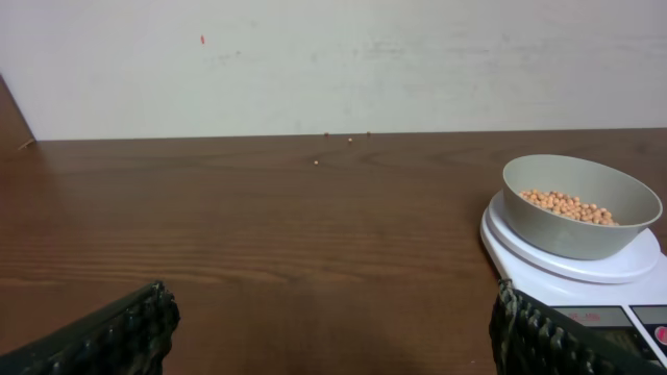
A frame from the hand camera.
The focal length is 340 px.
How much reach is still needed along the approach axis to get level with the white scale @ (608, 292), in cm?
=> 14
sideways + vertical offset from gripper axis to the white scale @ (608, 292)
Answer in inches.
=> right 9, down 5
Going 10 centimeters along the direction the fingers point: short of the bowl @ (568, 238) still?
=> yes
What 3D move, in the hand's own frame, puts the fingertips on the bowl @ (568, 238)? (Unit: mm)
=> right 187, down 82, forward 154
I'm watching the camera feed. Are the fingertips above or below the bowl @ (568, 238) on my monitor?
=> below
